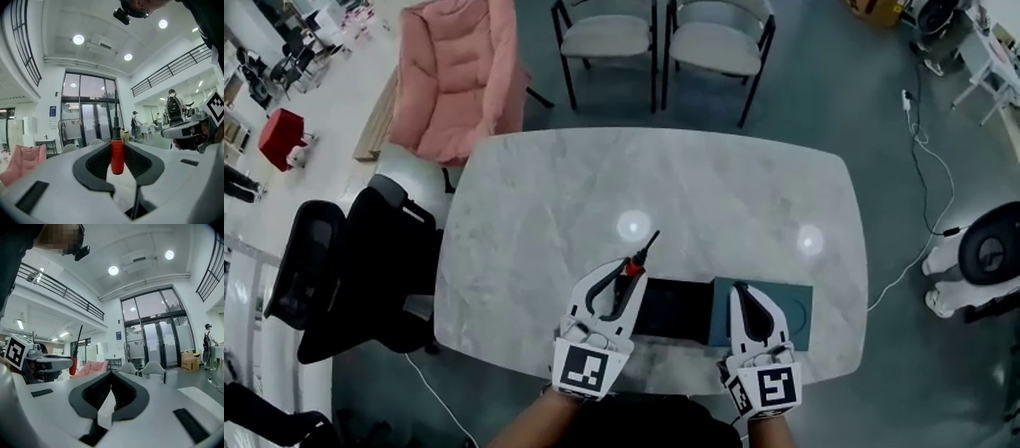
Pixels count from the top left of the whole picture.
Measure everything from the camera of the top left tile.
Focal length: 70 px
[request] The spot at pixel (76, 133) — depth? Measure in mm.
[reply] 2819 millimeters or so.
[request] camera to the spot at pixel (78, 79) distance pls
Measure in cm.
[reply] Roughly 319 centimeters from the viewpoint.
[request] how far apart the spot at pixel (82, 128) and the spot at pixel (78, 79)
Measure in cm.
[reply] That's roughly 255 centimeters.
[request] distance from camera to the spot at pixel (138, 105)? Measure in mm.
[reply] Around 4619 millimeters.
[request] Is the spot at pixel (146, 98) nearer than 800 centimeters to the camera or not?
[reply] Yes.
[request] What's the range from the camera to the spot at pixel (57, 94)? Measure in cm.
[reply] It's about 243 centimeters away.
